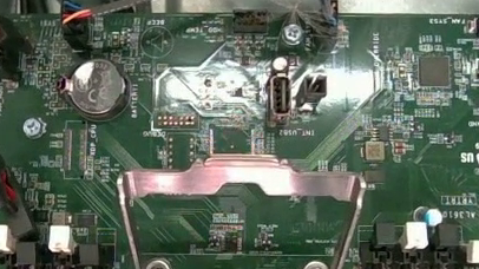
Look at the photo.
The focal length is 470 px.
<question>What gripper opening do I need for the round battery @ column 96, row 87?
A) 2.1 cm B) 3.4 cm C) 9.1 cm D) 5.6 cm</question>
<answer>A)</answer>
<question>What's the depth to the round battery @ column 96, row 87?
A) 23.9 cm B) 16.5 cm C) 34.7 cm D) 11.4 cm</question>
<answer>B)</answer>
